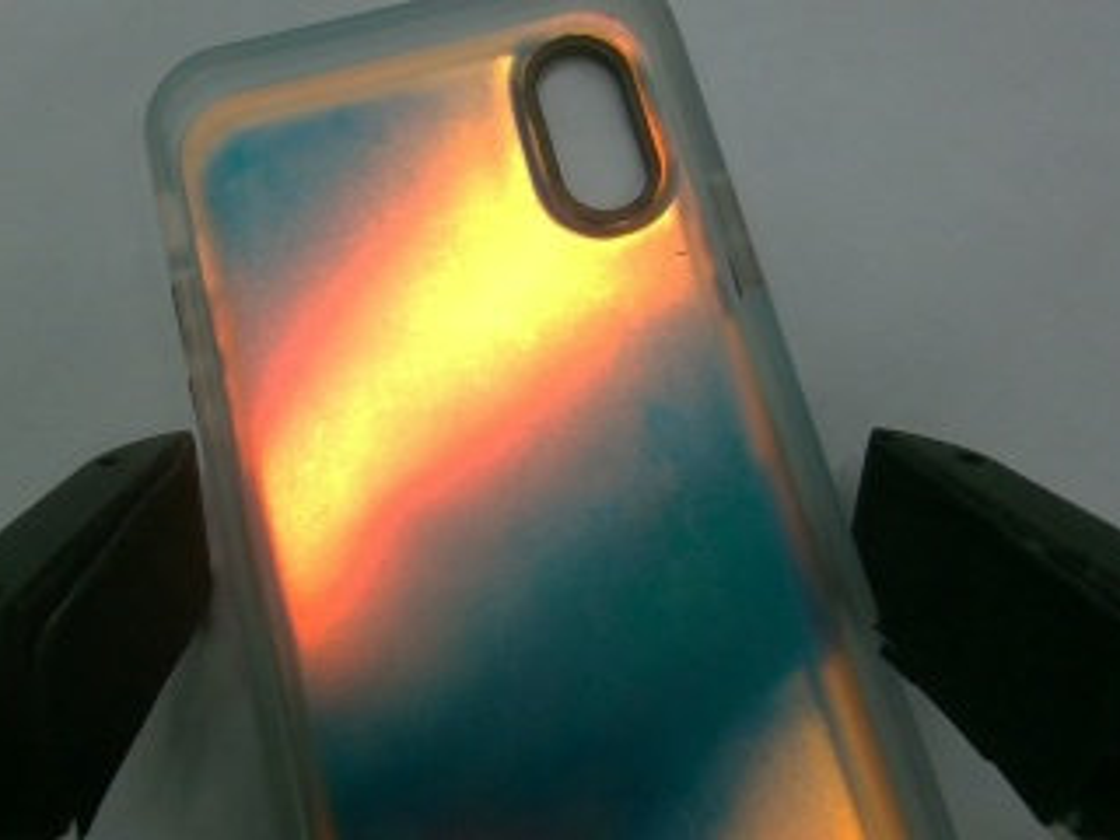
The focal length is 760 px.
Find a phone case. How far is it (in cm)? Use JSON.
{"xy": [530, 533], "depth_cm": 9.0}
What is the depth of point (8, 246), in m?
0.111
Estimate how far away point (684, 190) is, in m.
0.112
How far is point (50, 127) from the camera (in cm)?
11.5
